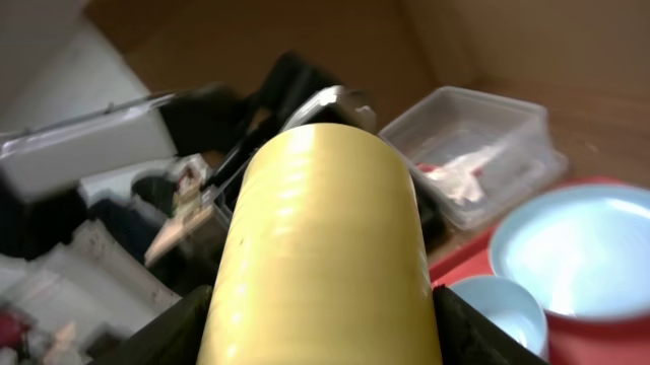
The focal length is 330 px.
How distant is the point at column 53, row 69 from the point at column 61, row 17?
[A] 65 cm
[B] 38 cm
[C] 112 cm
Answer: [B]
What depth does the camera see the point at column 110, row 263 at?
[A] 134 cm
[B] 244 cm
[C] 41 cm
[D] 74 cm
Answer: [C]
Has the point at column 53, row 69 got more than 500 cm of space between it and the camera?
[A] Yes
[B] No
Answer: [B]
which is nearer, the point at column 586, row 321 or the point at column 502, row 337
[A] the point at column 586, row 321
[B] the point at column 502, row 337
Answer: [B]
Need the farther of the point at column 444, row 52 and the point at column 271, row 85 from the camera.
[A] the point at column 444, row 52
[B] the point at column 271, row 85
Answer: [A]
